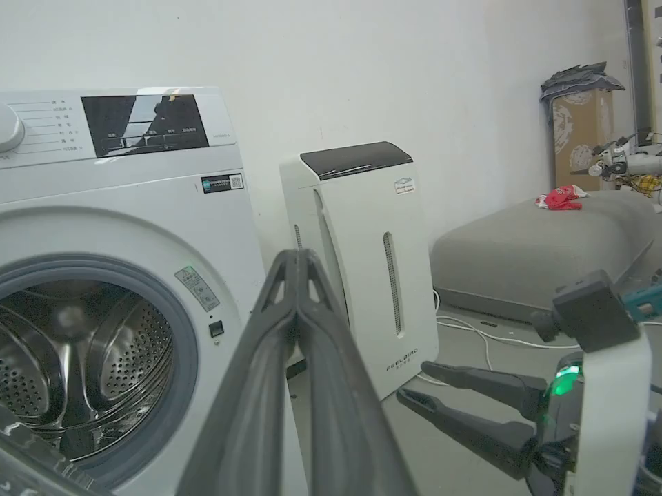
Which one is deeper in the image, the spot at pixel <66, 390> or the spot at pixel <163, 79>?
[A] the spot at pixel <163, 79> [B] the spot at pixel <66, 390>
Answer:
A
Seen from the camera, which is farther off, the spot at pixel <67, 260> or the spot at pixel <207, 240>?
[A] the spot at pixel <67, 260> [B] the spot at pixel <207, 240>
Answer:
B
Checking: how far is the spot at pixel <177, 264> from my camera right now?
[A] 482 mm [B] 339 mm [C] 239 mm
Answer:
A
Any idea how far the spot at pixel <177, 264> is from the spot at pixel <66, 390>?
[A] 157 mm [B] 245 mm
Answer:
B
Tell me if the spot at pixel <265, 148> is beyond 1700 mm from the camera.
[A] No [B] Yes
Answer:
A
